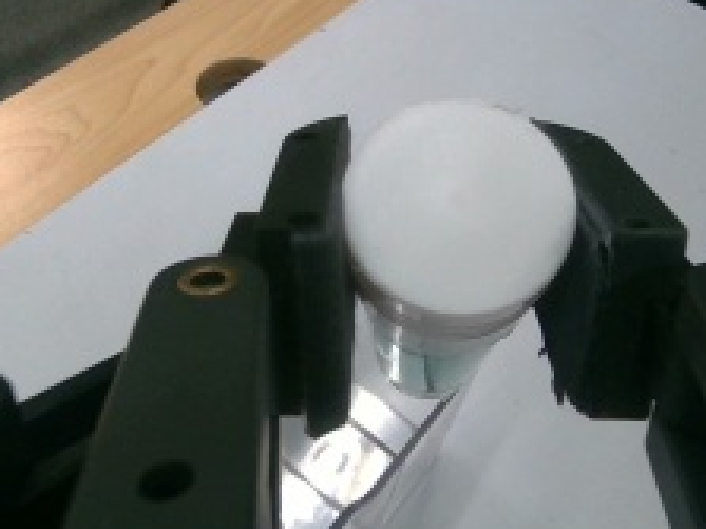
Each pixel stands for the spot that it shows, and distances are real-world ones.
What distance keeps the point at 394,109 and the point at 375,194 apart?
0.28 metres

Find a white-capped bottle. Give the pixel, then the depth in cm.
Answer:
(457, 232), 9.2 cm

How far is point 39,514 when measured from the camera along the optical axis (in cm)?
6.9

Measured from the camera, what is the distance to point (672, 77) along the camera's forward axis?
39.6cm

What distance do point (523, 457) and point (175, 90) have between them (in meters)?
0.27

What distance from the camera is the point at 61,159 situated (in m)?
0.36

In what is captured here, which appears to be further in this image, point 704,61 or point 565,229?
point 704,61

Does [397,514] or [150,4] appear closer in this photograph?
[397,514]

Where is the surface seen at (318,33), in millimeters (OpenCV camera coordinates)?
(-20, -134, 395)

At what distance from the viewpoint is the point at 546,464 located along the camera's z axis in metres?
0.26

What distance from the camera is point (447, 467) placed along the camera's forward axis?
255 millimetres

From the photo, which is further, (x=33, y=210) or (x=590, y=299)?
(x=33, y=210)

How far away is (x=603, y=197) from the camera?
0.296 feet

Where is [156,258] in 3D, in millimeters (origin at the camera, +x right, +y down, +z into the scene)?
(-84, -3, 301)

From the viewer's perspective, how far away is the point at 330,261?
8.6 cm

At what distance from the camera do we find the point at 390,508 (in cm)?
23.8

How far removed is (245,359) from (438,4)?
0.40m

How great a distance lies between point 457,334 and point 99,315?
22.0cm
